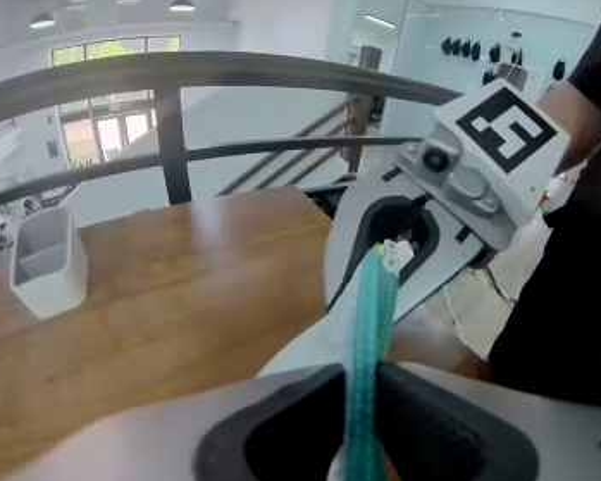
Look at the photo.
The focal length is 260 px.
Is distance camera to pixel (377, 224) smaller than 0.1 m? no
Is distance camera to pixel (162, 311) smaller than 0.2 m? no
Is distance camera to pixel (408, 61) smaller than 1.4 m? no
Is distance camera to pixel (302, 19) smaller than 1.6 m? no
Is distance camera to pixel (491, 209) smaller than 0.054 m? no
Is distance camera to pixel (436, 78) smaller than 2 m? no
